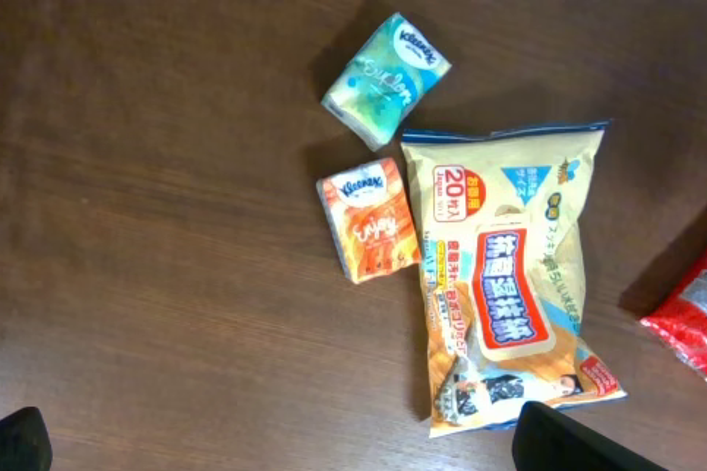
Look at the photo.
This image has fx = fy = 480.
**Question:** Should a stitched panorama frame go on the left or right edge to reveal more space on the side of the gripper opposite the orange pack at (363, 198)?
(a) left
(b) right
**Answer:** a

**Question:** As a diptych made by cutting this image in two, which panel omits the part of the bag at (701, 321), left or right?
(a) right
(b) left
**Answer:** b

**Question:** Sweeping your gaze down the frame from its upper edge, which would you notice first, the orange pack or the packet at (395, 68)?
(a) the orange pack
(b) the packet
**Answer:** b

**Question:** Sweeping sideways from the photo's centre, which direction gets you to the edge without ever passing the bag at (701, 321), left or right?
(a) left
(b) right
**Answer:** a

